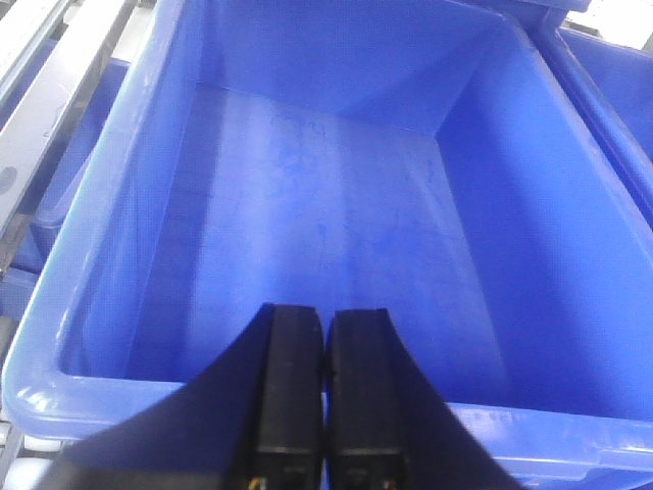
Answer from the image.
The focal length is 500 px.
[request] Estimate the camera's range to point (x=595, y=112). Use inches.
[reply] The depth is 17.3in.
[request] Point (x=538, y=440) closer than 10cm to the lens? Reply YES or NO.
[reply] NO.
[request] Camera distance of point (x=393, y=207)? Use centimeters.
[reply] 53.1cm, roughly.
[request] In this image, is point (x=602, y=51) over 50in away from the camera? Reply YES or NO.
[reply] NO.
